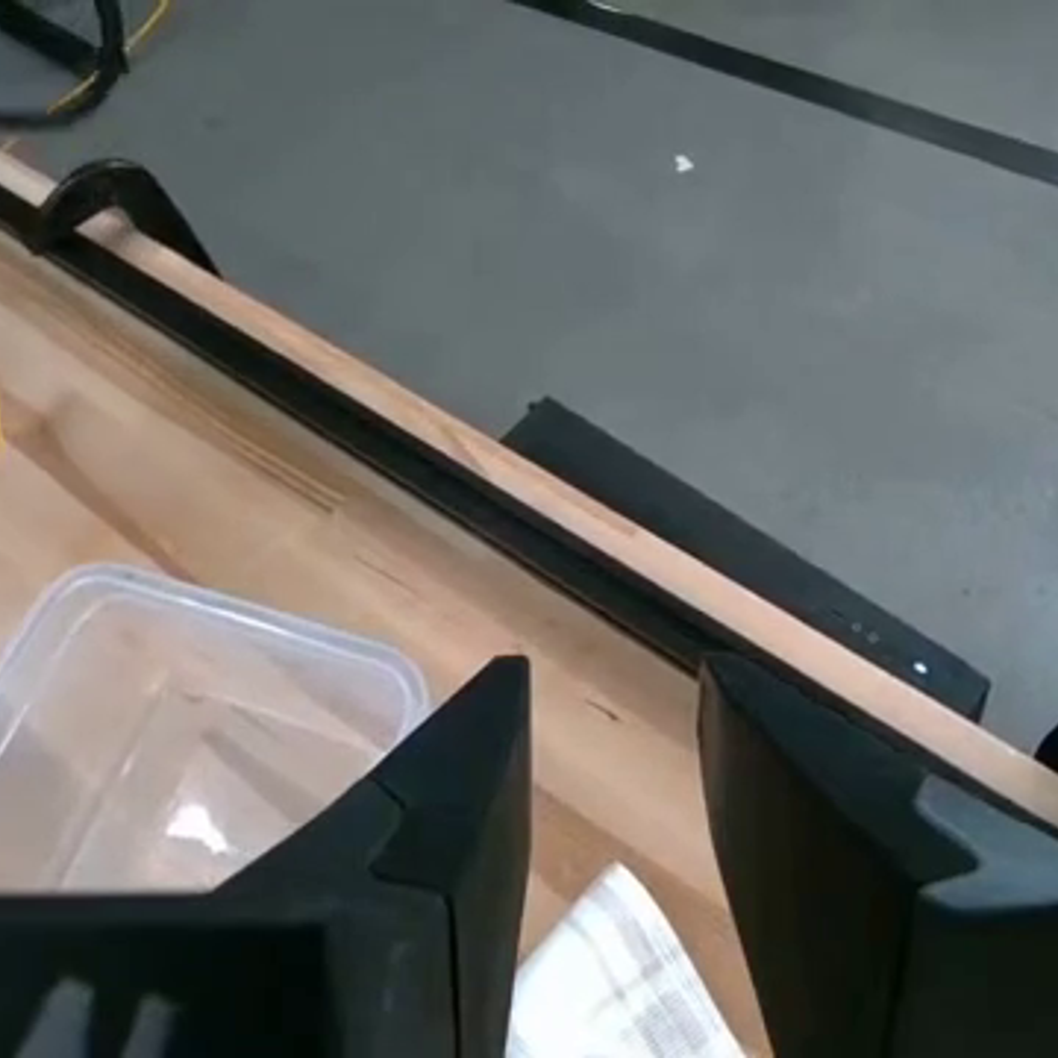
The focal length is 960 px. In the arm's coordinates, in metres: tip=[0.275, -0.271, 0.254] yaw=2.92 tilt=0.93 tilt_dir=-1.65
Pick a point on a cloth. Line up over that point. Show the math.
Cloth: at (612, 1000)
Where the gripper would land: (696, 973)
Offset right in the picture: about -0.028 m
Offset up in the picture: about -0.009 m
Picture right, in the arm's axes = (cos(yaw), sin(yaw)) = (cos(2.92), sin(2.92)) = (-0.976, 0.220)
Picture up, in the arm's axes = (-sin(yaw), cos(yaw)) = (-0.220, -0.976)
Move = offset right * picture right + offset up * picture up = -0.028 * (-0.976, 0.220) + (-0.009) * (-0.220, -0.976) = (0.029, 0.003) m
Goal = tip + move = (0.275, -0.271) + (0.029, 0.003) = (0.304, -0.268) m
Distance to move = sqrt(0.029^2 + 0.003^2) = 0.029 m
Lined up before moving (within 0.02 m)? 0.029 >= 0.02, so no
